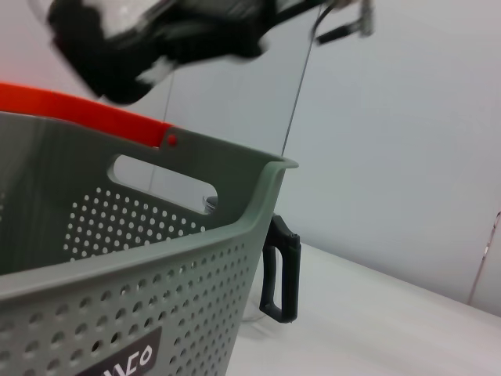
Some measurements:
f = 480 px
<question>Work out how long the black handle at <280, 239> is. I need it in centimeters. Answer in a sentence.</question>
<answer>At its longest, the black handle at <280, 239> measures roughly 10.5 centimetres.</answer>
